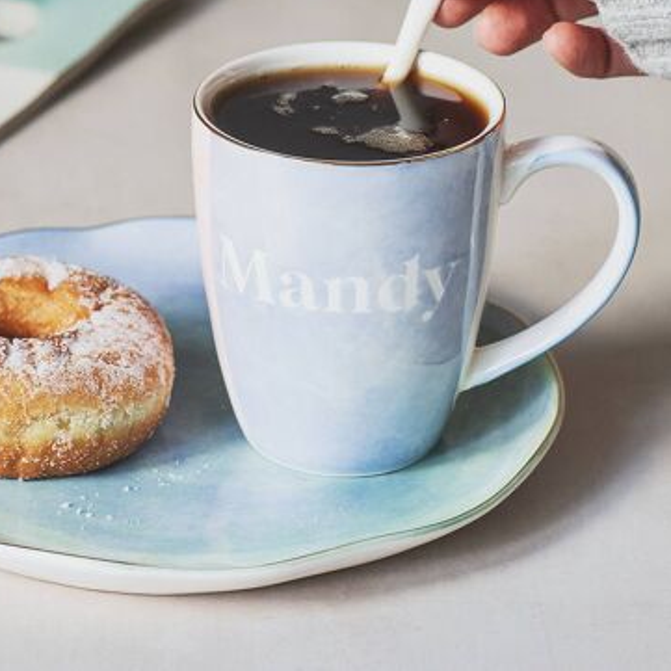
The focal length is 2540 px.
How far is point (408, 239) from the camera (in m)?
0.71
